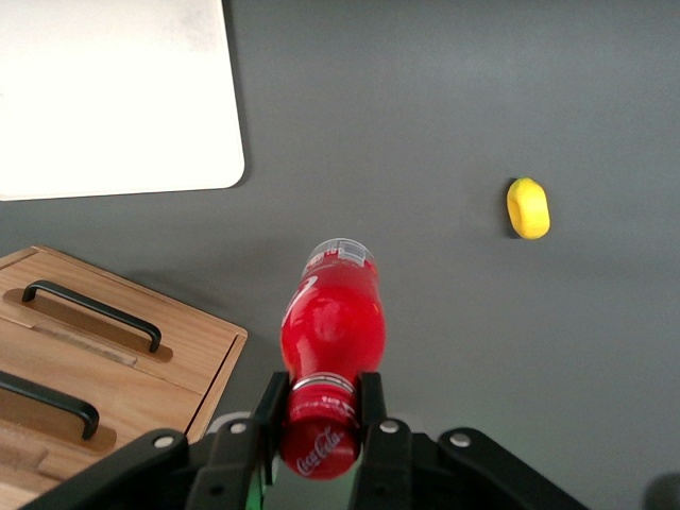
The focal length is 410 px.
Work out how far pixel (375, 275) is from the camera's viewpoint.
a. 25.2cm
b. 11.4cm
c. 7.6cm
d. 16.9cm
a.
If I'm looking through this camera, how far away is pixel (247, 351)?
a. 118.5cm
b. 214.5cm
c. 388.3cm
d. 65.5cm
d.
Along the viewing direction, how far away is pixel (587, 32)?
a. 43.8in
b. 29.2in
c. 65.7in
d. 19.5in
d.
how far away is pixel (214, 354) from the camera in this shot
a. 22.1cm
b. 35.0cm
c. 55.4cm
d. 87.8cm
c.
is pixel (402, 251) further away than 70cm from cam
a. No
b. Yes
a.
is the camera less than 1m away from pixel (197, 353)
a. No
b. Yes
b.
